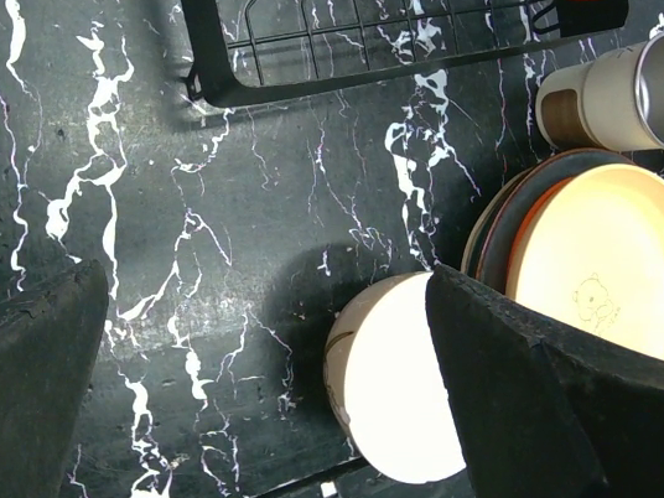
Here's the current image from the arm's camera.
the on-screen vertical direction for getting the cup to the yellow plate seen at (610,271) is down
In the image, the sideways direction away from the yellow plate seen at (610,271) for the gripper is left.
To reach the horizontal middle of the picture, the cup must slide left.
